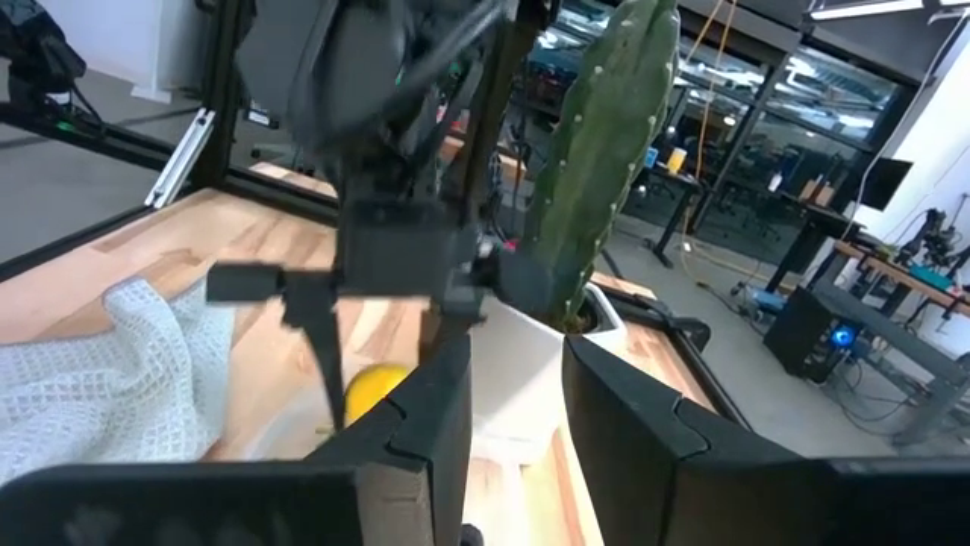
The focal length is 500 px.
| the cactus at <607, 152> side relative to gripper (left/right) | right |
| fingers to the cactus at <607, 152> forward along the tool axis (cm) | 25.2 |
